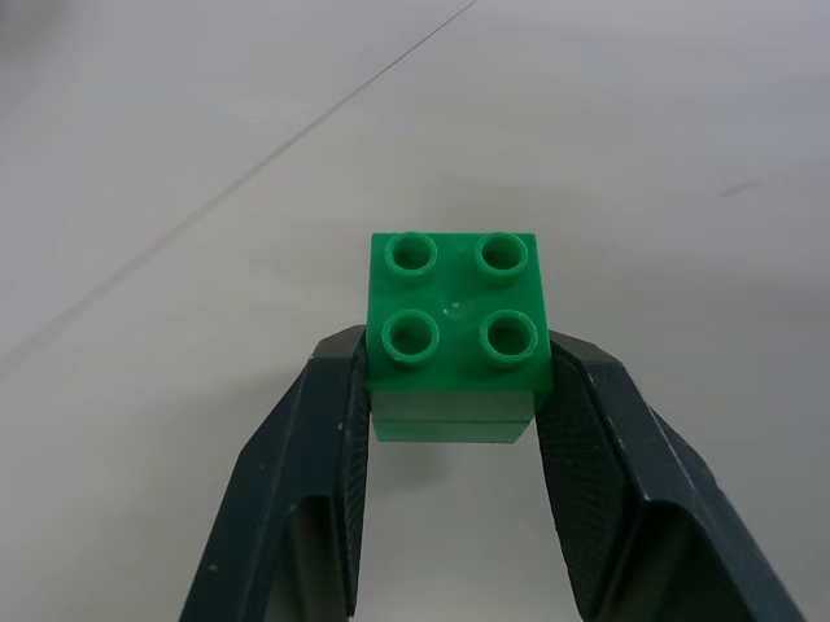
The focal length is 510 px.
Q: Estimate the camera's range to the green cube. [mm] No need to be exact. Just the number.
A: 87
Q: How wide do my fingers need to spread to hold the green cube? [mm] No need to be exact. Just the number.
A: 31
